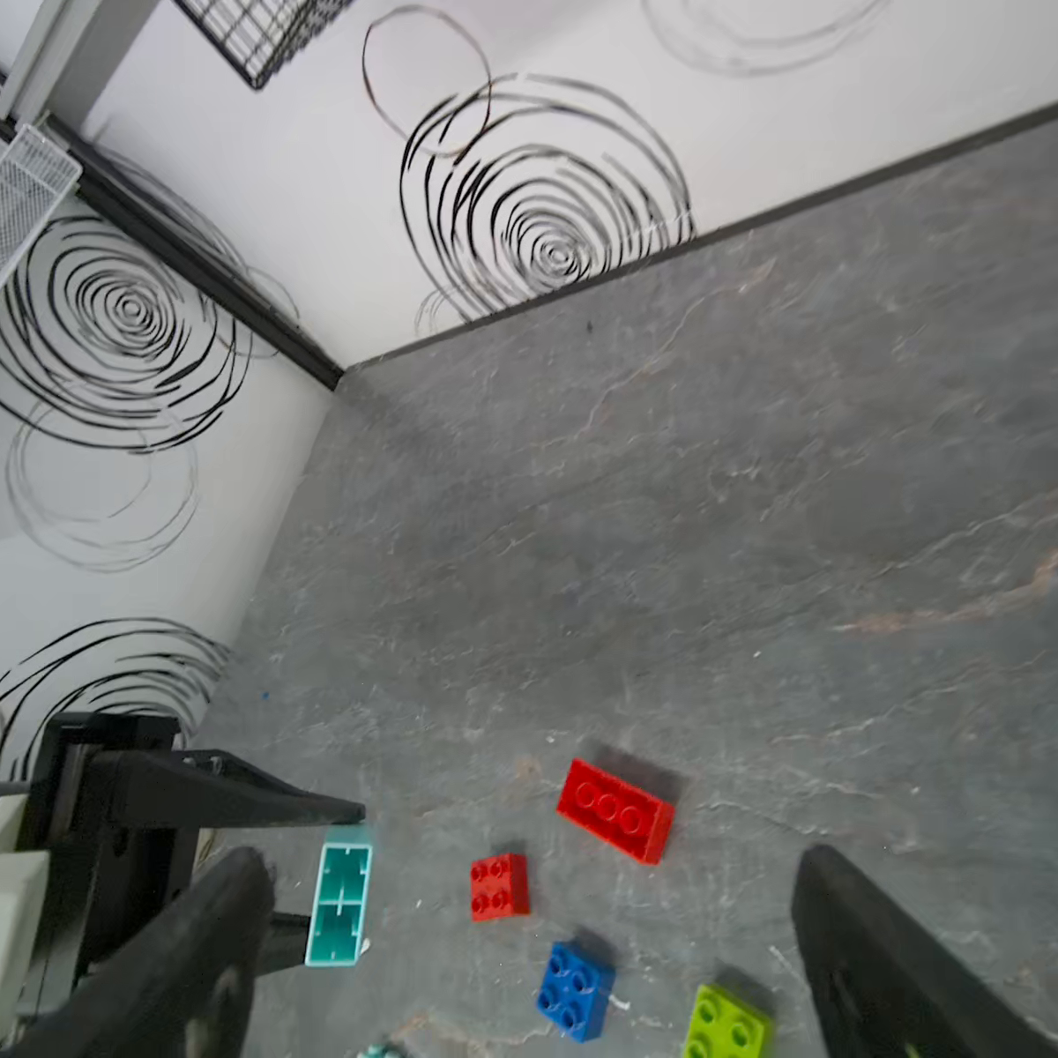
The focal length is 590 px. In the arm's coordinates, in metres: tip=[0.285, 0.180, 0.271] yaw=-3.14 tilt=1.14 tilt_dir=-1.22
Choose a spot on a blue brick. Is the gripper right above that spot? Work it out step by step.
Blue brick: at (572, 1001)
Going straight down, the gripper lands at: (877, 907)
Gap right in the image ≈ -0.155 m
Gap up in the image ≈ -0.040 m
Image right, in the arm's axes = (cos(yaw), sin(yaw)) = (cos(-3.14), sin(-3.14)) = (-1.000, -0.002)
Image up, in the arm's axes = (-sin(yaw), cos(yaw)) = (0.002, -1.000)
Move = gap right × image right + gap up × image up = -0.155 × (-1.000, -0.002) + (-0.040) × (0.002, -1.000) = (0.155, 0.040) m
New position = tip + move = (0.285, 0.180) + (0.155, 0.040) = (0.440, 0.220) m
Distance to move = √(0.155² + 0.040²) = 0.160 m
Lined up (within 0.02 m)? 0.160 ≥ 0.02, so no
